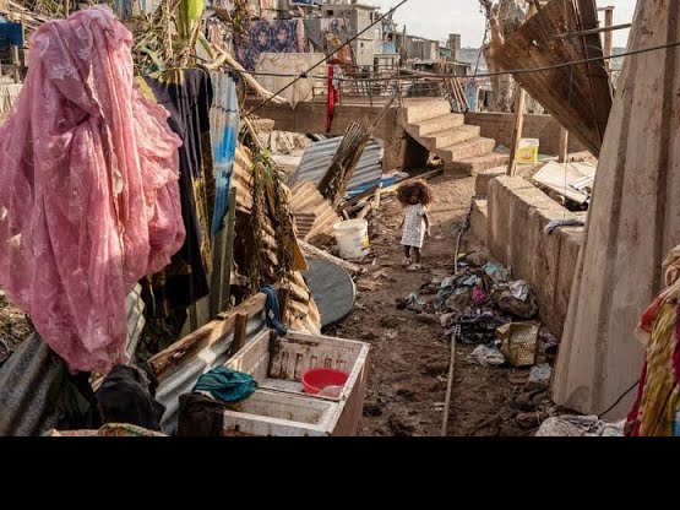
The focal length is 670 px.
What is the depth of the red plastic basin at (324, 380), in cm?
456.6
